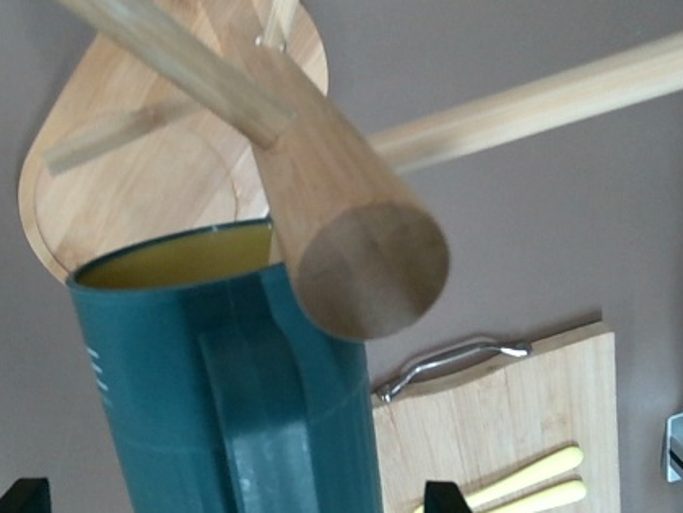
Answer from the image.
Operator: If I'm looking through this camera, how far away is the cup at (160, 434)?
Robot: 14 cm.
Operator: Tell me the distance between the camera and the spot at (137, 512).
Robot: 16 cm.
Operator: depth from camera for the spot at (491, 305)
Robot: 47 cm.
Operator: Does the spot at (155, 414) sit beyond the 6.2 cm mark from the camera? (Y/N)
Robot: Y.
Operator: From the viewpoint of this shot, is the spot at (306, 165) under 20 cm away? (Y/N)
Robot: Y.
Operator: Tell me how far it is between the spot at (155, 414) and the spot at (407, 149).
Robot: 8 cm.
